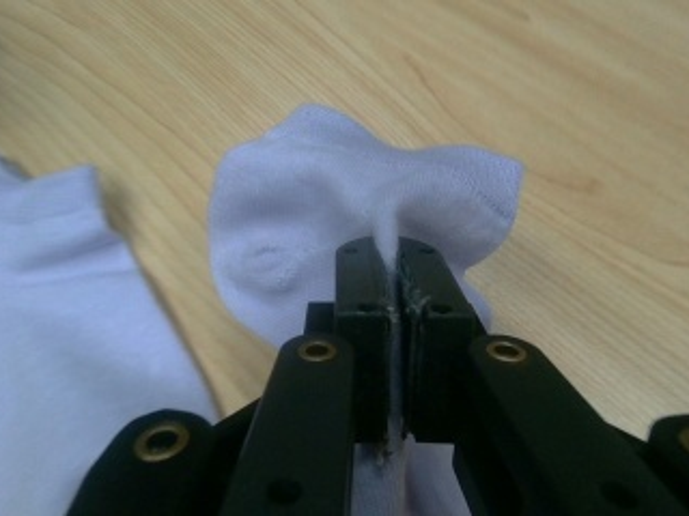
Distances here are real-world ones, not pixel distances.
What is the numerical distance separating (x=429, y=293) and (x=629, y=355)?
0.107m

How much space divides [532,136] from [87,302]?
178 millimetres

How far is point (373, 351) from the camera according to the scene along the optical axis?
0.245ft

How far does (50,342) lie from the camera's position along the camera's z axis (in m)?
0.148

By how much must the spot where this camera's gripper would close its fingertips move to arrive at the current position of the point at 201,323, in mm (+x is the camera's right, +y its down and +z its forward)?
(-56, 16, 45)

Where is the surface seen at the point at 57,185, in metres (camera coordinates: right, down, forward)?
(-0.101, -0.025, 0.162)

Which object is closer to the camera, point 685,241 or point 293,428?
point 293,428

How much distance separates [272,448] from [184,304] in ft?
0.389

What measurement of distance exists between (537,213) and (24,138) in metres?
0.210

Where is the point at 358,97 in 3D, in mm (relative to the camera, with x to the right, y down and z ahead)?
(6, -68, 200)

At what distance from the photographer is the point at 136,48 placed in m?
0.216

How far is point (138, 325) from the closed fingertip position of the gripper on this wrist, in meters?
0.085

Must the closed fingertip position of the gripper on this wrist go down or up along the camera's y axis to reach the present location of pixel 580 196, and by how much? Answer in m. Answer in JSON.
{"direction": "up", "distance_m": 0.029}

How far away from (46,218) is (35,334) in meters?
0.040

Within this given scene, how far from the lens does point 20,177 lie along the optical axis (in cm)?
17.7

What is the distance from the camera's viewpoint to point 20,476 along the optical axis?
13.5 centimetres

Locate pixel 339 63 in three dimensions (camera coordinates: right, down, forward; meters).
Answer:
(-0.003, -0.087, 0.209)

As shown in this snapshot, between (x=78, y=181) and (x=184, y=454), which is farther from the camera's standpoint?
(x=78, y=181)

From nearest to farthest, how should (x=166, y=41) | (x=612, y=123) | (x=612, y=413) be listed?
(x=612, y=413) < (x=612, y=123) < (x=166, y=41)

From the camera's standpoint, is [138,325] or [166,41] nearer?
[138,325]

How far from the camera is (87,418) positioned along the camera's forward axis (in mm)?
130

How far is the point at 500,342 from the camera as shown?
0.072 metres

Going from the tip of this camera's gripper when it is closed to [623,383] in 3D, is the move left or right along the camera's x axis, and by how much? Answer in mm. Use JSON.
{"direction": "right", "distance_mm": 80}

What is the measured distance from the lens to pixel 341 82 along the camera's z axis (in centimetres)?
20.4

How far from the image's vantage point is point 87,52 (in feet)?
0.708

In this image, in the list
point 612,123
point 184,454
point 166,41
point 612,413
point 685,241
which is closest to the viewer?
point 184,454
